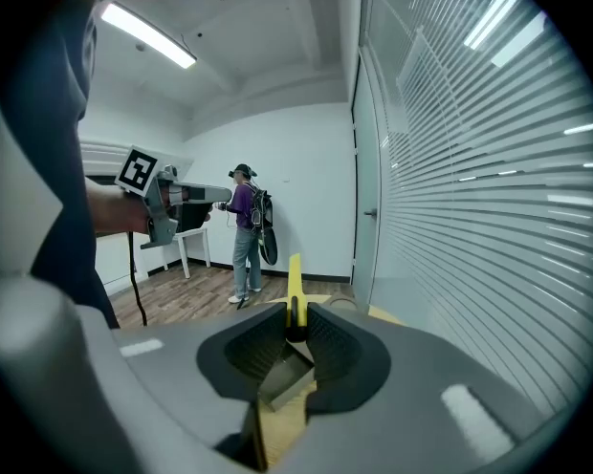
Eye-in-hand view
### Work out which of point 402,120 and point 284,147 is closer to the camera.
point 402,120

### In this picture, how far from the camera is point 190,171?
7.5 ft

### how about point 200,162, is it farther than 5 ft from the camera
yep

